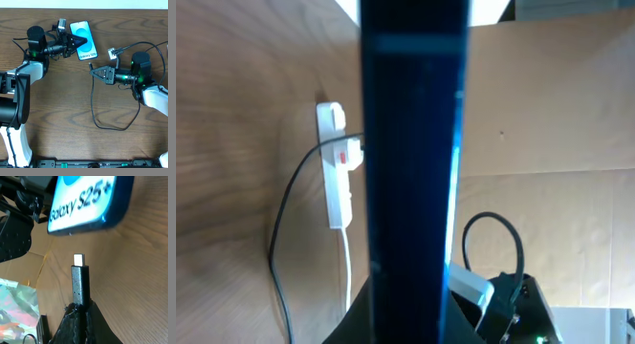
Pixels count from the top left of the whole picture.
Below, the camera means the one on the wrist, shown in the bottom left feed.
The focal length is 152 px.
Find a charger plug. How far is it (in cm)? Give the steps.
Position in the image: (80, 283)
Edge pixels: (79, 254), (81, 305)
Size in the image = sqrt((81 - 79)**2 + (305 - 254)**2) = 51 px
Physical size ~ 3.0 cm
Distance = focal length * physical size / size in the image = 152 * 3.0 / 51 = 8.9 cm
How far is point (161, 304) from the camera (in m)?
0.200
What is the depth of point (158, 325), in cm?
19.5
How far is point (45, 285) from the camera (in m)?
0.727
